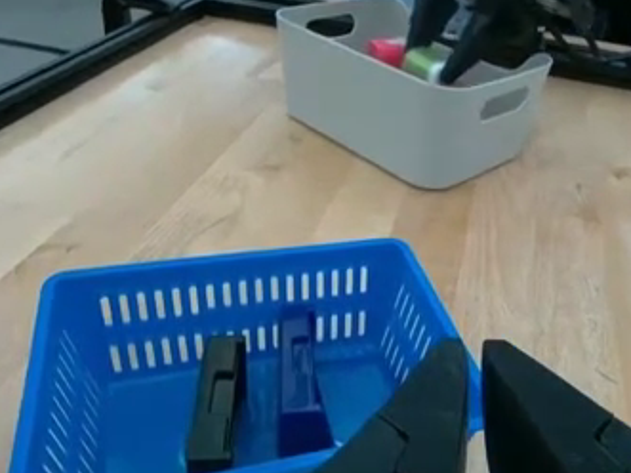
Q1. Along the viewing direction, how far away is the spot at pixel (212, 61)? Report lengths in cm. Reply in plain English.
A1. Depth: 64.5 cm.

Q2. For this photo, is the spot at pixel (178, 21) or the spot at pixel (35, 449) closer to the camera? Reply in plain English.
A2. The spot at pixel (35, 449), I think.

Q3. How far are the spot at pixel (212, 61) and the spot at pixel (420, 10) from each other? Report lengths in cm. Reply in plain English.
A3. I'd say 24.9 cm.

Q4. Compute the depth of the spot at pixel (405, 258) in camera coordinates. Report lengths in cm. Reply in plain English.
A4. It's 28.3 cm away.

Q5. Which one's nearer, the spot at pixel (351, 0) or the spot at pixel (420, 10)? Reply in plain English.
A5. It looks like the spot at pixel (420, 10) is nearer.

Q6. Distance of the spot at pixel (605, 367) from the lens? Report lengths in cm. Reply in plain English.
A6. It's about 30.5 cm away.

